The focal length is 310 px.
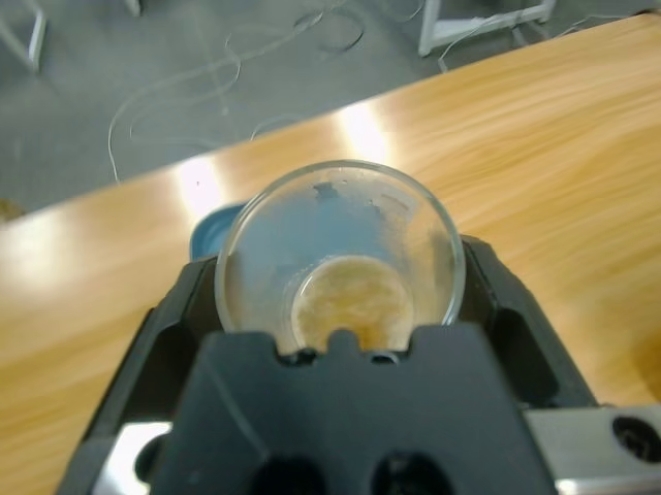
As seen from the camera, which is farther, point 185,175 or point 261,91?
point 261,91

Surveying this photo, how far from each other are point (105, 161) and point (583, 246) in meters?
1.813

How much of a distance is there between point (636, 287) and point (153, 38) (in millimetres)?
2570

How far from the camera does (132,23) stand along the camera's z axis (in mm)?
1986

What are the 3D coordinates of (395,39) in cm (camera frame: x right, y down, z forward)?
(30.5, -121.0, 161.8)

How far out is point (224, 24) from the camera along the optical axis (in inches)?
72.89

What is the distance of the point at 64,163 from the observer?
145.2 cm

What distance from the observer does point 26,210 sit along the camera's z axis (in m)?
1.343

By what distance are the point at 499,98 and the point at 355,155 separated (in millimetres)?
168

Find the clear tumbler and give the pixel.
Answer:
[339, 258]

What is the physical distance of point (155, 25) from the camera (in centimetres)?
193.8

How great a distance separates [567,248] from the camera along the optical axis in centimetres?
24.5

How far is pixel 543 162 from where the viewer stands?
11.13 inches

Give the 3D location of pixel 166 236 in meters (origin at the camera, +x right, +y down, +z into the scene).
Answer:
(-0.157, -0.028, 0.282)

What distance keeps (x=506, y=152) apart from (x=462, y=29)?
69.71 inches

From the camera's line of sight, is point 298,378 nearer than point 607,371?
Yes

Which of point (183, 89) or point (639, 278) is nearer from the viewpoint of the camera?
point (639, 278)

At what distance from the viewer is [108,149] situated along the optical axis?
1.464 metres
